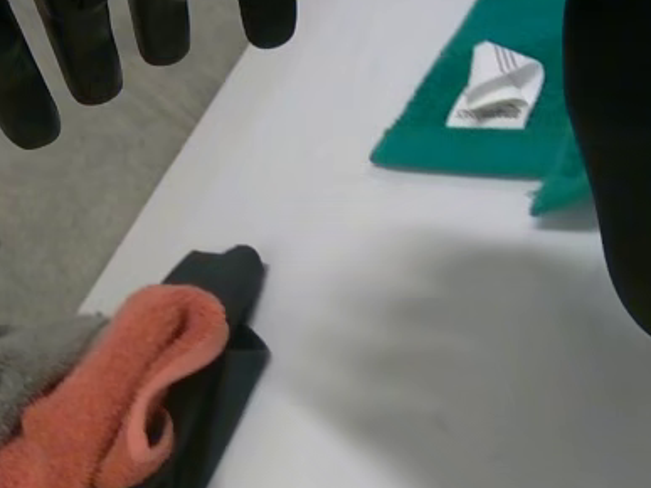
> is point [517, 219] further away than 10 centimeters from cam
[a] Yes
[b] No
a
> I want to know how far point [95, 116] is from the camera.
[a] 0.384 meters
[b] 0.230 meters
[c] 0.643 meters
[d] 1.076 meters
c
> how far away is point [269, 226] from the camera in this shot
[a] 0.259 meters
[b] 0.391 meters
b
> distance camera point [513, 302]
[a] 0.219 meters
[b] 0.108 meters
a
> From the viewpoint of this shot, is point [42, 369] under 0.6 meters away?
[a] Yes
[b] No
a
